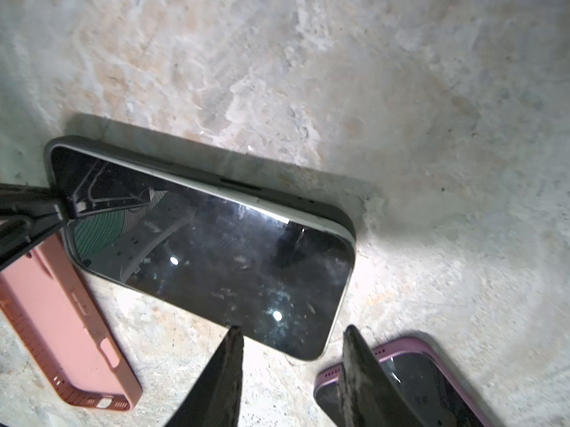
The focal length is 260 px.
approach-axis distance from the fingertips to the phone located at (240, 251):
3.3 cm
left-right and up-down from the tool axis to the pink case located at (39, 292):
left by 17.0 cm and down by 5.0 cm
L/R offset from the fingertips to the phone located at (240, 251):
left by 2.1 cm
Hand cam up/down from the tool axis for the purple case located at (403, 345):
down
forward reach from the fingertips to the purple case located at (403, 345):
2.0 cm
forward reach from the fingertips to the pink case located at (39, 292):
6.9 cm
